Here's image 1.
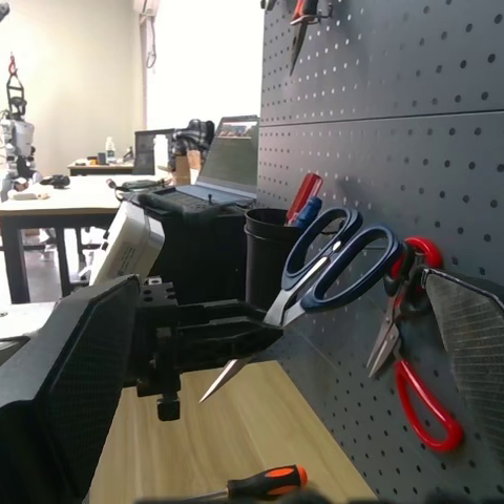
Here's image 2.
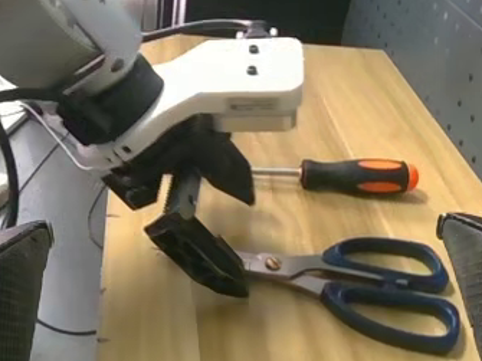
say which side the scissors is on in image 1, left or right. right
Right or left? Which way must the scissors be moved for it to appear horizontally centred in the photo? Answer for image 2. left
